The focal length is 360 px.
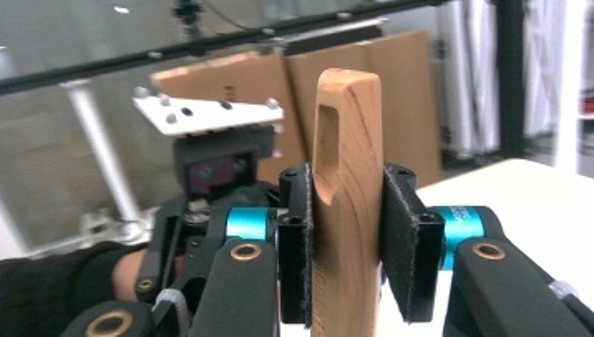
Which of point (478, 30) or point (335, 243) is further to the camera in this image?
point (478, 30)

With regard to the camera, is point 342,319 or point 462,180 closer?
point 342,319

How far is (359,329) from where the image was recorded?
0.344 ft

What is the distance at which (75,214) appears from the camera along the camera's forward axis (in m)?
2.359

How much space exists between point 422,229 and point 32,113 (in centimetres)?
266.2

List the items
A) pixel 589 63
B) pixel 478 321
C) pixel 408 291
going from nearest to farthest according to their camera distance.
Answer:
pixel 478 321 → pixel 408 291 → pixel 589 63

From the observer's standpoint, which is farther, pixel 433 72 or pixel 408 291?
pixel 433 72

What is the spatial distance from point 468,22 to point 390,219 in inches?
61.17

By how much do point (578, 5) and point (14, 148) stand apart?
8.846ft

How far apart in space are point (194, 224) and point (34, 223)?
268.2 centimetres

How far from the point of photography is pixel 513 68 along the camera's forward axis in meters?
1.330

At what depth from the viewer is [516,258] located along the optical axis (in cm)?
6.6

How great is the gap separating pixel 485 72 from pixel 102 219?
2347mm

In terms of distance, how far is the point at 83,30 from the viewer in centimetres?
225.3

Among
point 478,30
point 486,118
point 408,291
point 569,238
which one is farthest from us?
point 486,118

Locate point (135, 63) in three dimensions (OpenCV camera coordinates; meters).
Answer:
(-0.485, -0.313, 1.104)

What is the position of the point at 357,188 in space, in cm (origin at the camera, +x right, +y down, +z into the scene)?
(1.6, 0.5, 9.3)

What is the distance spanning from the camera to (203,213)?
0.655 feet

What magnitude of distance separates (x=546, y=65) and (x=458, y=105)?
68.8 centimetres

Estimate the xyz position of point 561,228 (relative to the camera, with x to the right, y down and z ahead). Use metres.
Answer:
(0.334, 0.076, 0.440)

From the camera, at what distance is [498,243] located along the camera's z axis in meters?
0.071

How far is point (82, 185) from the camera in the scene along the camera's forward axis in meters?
2.331

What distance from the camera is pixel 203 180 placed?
7.84 inches
